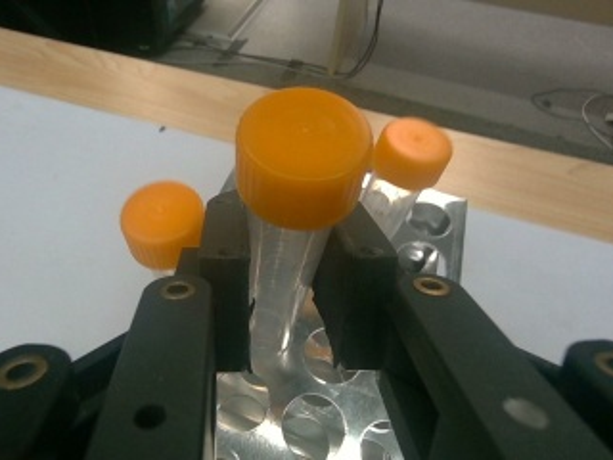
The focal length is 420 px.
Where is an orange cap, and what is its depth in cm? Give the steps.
Pixel: (303, 129)
Opposite edges: (303, 89), (303, 229)
Size in the image = 229 - 89 = 140 px
Actual size: about 2.1 cm
Distance from the camera = focal length * actual size / size in the image = 420 * 2.1 / 140 = 6.3 cm
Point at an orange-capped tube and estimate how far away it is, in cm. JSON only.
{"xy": [412, 148], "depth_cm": 11.7}
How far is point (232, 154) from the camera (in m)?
0.297
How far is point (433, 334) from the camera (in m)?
0.061
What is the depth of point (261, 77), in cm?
152.7
